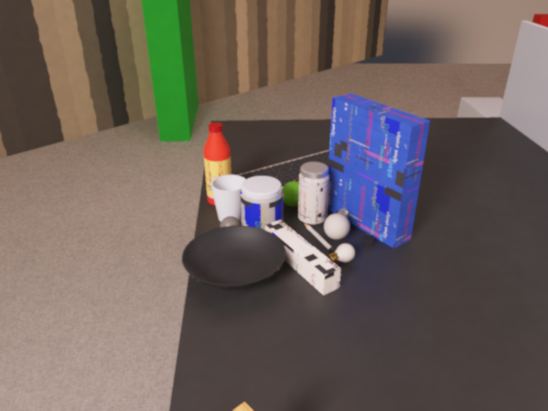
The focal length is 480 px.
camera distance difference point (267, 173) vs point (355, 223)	198 mm
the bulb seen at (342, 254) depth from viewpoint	929 mm
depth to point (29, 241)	2345 mm
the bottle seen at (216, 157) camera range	1089 mm
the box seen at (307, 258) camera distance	885 mm
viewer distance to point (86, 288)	2046 mm
